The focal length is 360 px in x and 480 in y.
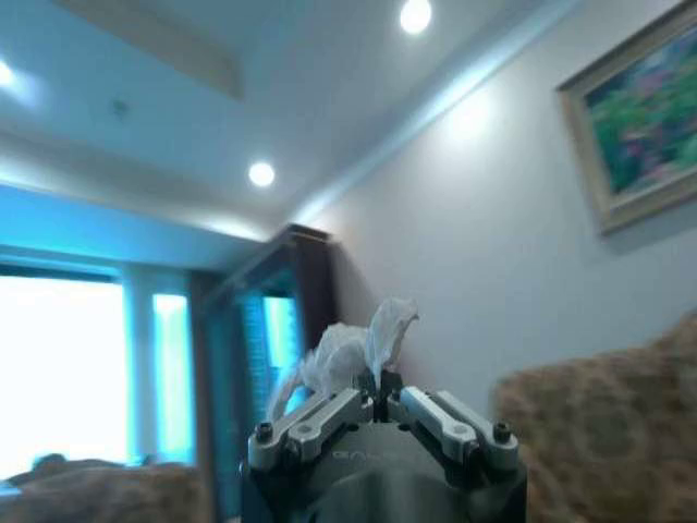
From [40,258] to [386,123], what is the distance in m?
3.065

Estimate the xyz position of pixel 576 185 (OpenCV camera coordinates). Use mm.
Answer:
(1189, -326, 1861)

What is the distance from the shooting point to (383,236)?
2686 mm

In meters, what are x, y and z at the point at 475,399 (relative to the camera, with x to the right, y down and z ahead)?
(0.738, 0.587, 2.110)

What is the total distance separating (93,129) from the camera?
2190mm

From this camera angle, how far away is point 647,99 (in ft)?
5.489

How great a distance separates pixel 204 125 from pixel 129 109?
43.7cm

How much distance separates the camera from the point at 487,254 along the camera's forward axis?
7.065 feet

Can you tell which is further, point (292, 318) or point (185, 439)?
point (185, 439)

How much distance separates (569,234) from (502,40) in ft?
3.240

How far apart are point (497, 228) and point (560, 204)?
13.57 inches

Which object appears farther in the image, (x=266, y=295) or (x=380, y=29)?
(x=266, y=295)

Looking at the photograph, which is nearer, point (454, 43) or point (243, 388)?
point (454, 43)

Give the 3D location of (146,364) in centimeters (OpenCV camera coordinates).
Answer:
(-202.6, 71.3, 347.8)

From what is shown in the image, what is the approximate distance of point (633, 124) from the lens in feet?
5.590

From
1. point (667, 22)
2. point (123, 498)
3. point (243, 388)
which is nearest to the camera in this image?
point (123, 498)

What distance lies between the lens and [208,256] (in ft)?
11.303

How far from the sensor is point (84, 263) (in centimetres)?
327.0

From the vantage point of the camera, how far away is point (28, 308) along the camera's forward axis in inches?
116.49

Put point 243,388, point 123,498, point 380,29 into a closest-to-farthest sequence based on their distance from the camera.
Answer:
1. point 123,498
2. point 380,29
3. point 243,388

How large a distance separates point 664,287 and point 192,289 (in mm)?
3983

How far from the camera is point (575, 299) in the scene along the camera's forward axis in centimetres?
182.7

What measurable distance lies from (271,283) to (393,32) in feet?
5.492
